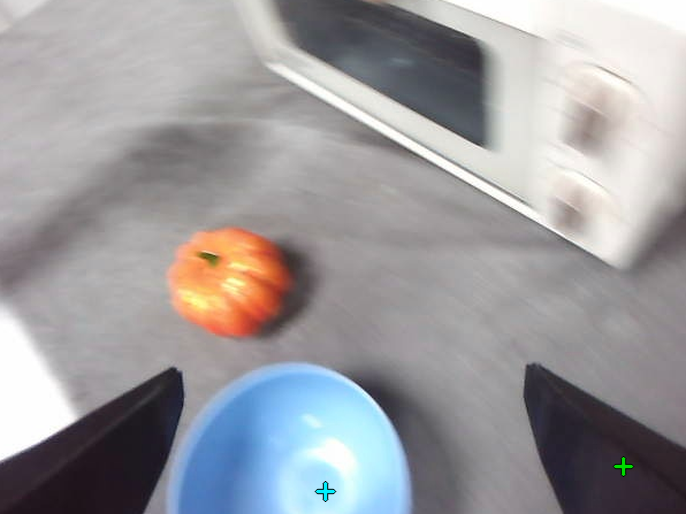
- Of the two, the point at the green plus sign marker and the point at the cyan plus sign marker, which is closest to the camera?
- the point at the green plus sign marker
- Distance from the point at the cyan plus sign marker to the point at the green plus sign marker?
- around 28.1 centimeters
